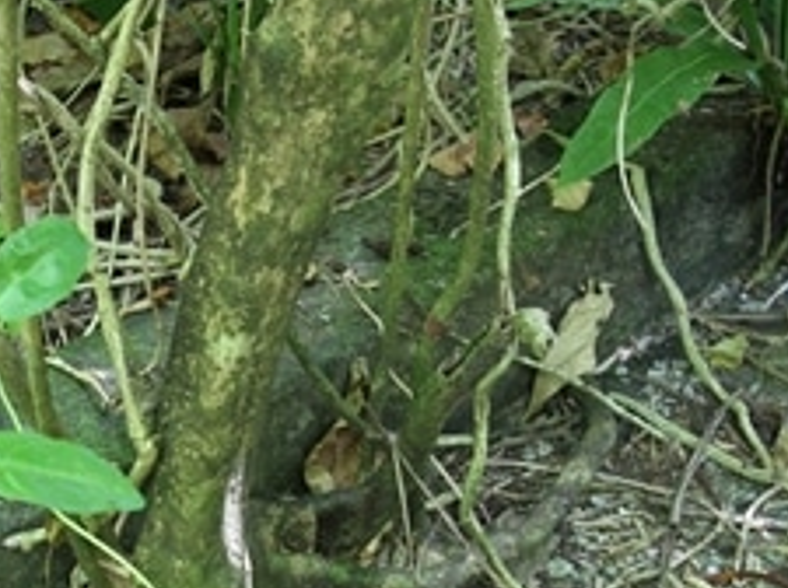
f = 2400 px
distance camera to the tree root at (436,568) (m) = 2.00
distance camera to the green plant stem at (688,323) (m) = 2.22
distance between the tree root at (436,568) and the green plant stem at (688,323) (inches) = 16
